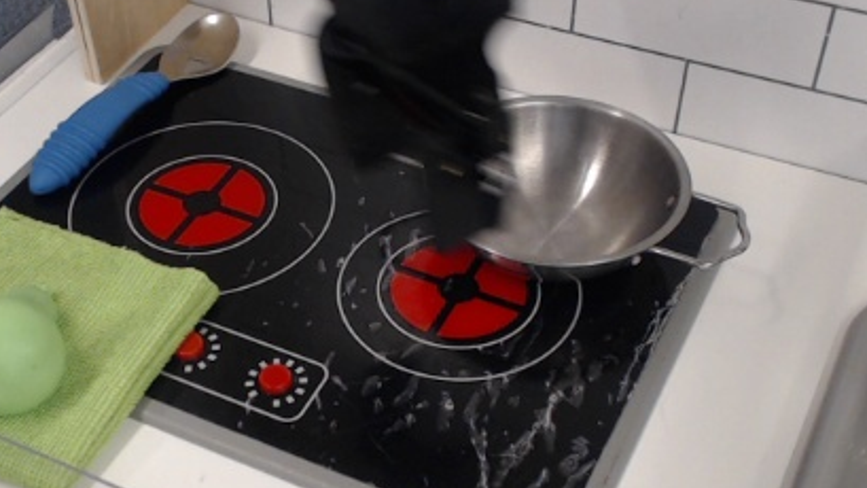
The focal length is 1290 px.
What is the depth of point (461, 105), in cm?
38.3
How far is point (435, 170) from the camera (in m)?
0.387
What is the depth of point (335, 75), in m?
0.433
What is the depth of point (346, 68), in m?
0.434
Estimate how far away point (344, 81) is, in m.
0.436
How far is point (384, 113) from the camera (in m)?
0.453
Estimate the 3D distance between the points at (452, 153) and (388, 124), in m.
0.077
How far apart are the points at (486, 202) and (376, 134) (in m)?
0.060
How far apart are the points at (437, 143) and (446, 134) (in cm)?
0.4
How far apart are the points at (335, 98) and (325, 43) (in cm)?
2.1
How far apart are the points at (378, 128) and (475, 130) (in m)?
0.084
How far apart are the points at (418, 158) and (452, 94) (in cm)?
3.0
